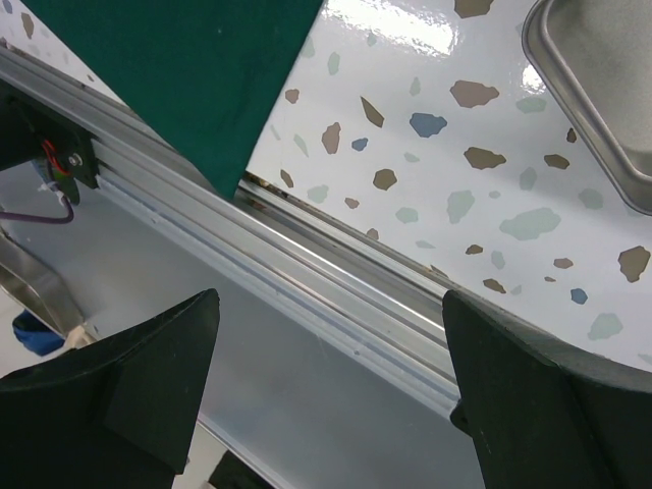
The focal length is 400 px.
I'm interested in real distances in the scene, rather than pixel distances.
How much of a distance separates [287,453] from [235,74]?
0.51 metres

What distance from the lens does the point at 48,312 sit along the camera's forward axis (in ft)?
2.42

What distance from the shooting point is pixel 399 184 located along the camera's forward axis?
8.92 inches

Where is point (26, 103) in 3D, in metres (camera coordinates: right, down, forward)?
(-0.312, -0.150, 0.403)

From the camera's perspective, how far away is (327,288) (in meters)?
0.31

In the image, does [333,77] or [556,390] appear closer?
[556,390]

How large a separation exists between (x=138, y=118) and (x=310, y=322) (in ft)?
0.74

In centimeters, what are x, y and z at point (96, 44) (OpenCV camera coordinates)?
(-18.4, -16.0, 30.6)

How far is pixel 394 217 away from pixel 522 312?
91mm

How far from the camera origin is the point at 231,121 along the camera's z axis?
27.0 centimetres

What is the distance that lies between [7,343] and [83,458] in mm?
2938

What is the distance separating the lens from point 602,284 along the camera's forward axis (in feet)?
0.63

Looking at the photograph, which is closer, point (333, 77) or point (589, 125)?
point (589, 125)

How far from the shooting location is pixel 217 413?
653 mm

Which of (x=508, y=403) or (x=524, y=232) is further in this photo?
(x=524, y=232)

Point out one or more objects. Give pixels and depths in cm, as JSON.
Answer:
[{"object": "aluminium rail", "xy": [336, 275], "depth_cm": 30.0}, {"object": "steel tray", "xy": [601, 102], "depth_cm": 15.4}]

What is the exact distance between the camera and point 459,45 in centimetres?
17.1

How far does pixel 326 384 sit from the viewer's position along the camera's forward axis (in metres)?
0.39
